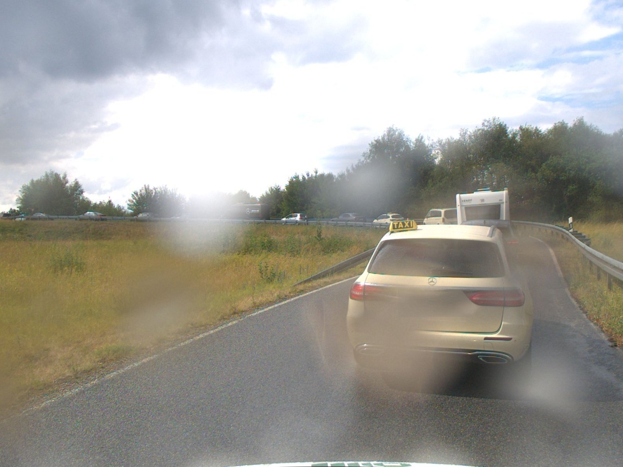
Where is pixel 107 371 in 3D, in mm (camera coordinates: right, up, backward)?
(-2118, -1373, -6606)

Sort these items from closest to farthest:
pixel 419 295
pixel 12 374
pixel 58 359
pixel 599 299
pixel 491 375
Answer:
pixel 491 375, pixel 419 295, pixel 12 374, pixel 58 359, pixel 599 299

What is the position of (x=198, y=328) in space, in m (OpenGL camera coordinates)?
(-1.65, -1.32, -9.27)

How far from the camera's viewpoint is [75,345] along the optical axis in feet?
28.5

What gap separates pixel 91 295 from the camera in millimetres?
13184

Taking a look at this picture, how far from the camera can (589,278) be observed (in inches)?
573

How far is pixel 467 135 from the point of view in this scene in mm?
74154

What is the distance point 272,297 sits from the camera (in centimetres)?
1248

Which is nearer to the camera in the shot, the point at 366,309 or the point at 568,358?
the point at 366,309

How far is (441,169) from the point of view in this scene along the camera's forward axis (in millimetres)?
72627

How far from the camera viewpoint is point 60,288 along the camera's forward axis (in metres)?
15.2

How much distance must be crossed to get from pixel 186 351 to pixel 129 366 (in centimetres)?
88

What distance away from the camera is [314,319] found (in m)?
9.96

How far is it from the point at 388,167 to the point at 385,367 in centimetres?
7106

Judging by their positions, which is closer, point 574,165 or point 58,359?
point 58,359

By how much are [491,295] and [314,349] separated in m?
2.80

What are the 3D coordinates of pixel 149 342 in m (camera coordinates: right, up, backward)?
(-2.06, -1.32, -8.07)

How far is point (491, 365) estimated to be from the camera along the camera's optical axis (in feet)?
17.8

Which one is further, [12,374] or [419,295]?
[12,374]

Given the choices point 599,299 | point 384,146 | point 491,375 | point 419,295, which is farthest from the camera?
point 384,146

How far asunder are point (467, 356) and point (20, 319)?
821 centimetres

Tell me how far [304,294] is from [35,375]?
742cm

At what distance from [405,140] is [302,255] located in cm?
5118
